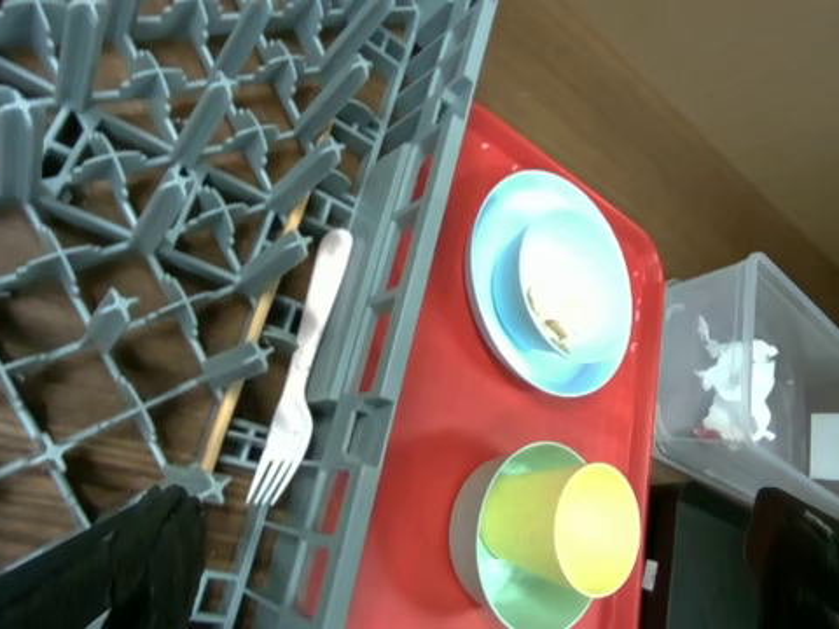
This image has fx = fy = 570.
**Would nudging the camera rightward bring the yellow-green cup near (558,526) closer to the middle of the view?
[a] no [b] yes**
b

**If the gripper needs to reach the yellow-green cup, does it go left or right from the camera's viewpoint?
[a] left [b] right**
b

